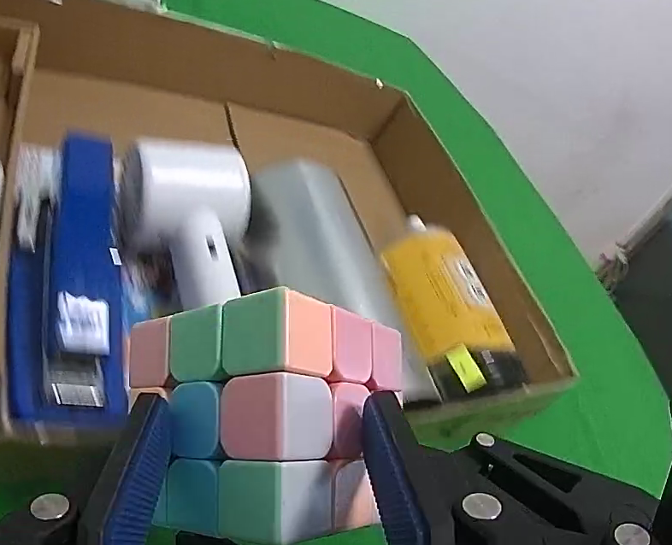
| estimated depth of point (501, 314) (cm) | 41 |
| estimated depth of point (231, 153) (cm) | 29 |
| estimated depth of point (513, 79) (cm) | 138 |
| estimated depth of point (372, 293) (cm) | 28 |
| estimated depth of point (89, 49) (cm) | 39 |
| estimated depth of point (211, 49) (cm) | 45 |
